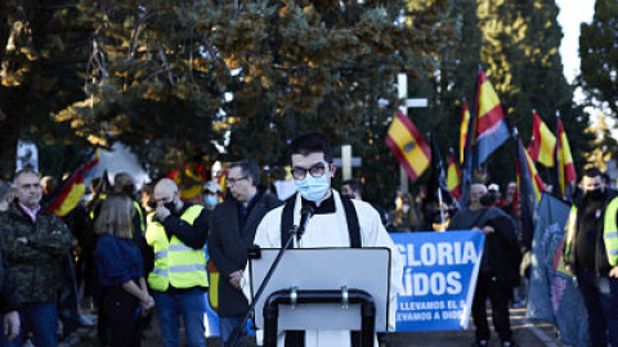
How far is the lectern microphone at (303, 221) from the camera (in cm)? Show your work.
Edge pixels: (309, 205), (298, 240)
Real size parallel to the image plane ≈ 16.6 cm
Size in pixels = √((309 - 298)² + (240 - 205)²) = 37 px
Focal length ≈ 890 px
Depth = focal length × real size / size in pixels = 890 × 16.6 / 37 = 399.3 cm
